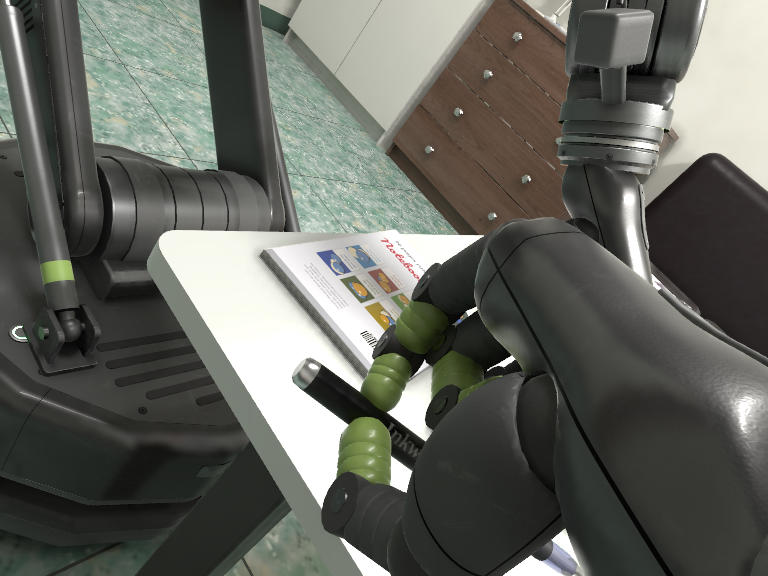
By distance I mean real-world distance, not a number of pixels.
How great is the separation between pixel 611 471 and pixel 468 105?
2236 millimetres

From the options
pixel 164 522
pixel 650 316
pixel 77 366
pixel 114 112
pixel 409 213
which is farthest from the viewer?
pixel 409 213

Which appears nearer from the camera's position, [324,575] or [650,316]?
[650,316]

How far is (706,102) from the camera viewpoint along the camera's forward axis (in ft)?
6.814

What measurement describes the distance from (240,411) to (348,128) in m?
2.210

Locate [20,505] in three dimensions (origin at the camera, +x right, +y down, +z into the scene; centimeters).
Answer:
(-36.0, 21.6, 53.6)

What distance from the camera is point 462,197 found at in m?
2.202

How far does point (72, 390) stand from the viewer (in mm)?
494

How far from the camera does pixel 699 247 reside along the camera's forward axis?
6.362 ft

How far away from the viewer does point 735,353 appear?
0.271 feet

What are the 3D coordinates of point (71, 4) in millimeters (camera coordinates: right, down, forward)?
(-310, -281, 536)

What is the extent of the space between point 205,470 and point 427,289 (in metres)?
0.474

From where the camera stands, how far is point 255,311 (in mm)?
326

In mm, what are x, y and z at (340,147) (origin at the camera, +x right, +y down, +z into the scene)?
(-171, -552, 2127)

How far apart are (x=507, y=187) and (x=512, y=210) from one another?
9.2 centimetres

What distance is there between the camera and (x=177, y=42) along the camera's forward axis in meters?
1.876

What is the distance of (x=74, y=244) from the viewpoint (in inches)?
21.24

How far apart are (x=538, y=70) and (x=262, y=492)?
6.477ft

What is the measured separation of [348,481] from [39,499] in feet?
1.790

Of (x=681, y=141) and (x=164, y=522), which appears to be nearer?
(x=164, y=522)

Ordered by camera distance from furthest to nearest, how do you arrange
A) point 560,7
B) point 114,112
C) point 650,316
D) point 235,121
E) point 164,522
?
point 560,7, point 114,112, point 235,121, point 164,522, point 650,316

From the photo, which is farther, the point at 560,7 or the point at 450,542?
the point at 560,7

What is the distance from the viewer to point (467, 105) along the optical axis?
2.161 m
